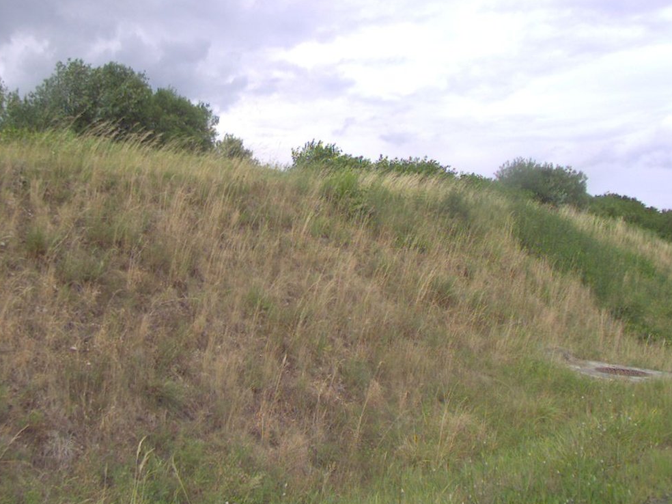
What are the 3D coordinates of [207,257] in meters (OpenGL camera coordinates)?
(-1.74, -0.07, -9.07)

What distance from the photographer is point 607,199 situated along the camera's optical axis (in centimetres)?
6642

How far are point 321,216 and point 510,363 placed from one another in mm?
4099

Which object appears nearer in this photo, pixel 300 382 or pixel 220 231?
pixel 300 382

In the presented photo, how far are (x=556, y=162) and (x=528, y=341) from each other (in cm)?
5423

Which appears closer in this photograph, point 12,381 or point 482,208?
point 12,381

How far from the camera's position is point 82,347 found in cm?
624

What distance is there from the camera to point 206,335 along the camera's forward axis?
7.59 metres

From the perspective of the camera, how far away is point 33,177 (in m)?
8.75

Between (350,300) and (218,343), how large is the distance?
300cm

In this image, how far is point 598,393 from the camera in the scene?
9472 mm

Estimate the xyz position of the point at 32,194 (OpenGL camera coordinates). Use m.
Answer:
(-3.90, 0.72, -8.32)

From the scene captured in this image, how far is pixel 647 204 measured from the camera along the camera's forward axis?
253 ft

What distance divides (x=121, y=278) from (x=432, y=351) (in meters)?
4.50

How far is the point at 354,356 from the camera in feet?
28.3

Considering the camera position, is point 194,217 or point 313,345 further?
point 194,217

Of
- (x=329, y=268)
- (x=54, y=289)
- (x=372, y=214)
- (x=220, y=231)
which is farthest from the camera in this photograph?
(x=372, y=214)

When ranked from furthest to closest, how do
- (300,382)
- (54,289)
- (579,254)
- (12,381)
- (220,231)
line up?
(579,254)
(220,231)
(300,382)
(54,289)
(12,381)

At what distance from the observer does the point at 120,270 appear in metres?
7.93

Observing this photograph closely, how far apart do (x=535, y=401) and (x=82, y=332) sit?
584 centimetres

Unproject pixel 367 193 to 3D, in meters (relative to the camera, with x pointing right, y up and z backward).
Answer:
(0.65, 1.20, -14.94)

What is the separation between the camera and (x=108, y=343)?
634 cm

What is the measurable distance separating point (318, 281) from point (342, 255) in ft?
6.75
